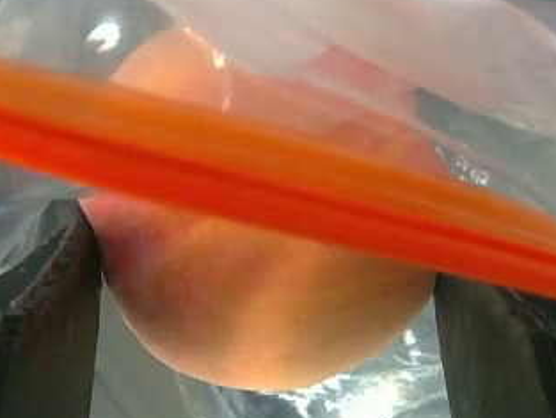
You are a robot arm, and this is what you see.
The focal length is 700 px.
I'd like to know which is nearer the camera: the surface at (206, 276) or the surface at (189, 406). surface at (206, 276)
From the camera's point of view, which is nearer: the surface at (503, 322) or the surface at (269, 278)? surface at (503, 322)
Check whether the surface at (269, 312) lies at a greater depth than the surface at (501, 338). Yes
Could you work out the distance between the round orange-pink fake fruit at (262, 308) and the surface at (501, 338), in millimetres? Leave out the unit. 43
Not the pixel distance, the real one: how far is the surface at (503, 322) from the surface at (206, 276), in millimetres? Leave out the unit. 52
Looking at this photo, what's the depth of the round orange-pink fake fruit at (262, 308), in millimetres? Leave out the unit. 125
